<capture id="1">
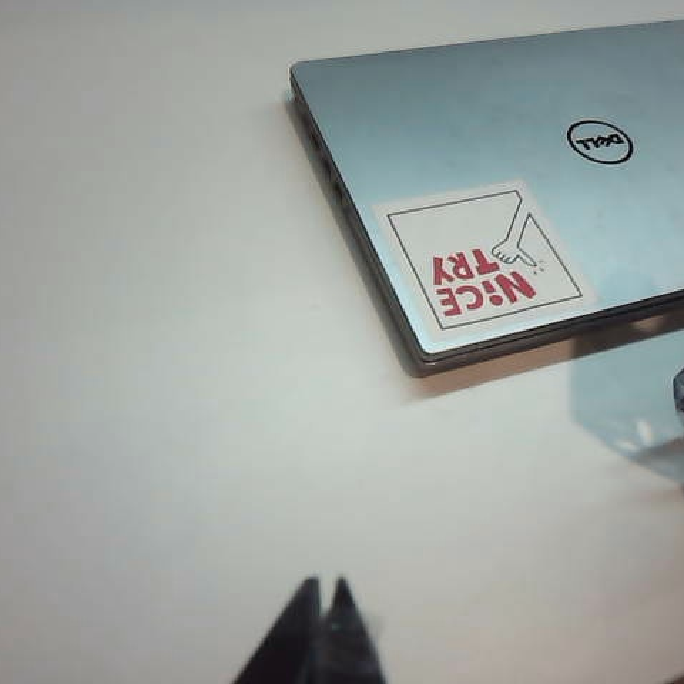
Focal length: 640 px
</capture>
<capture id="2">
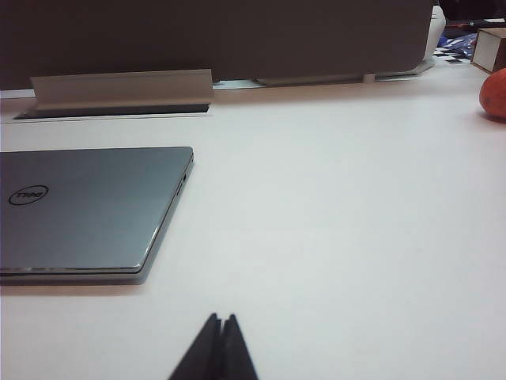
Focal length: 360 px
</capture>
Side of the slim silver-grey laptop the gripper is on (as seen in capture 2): right
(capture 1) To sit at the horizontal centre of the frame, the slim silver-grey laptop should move left.
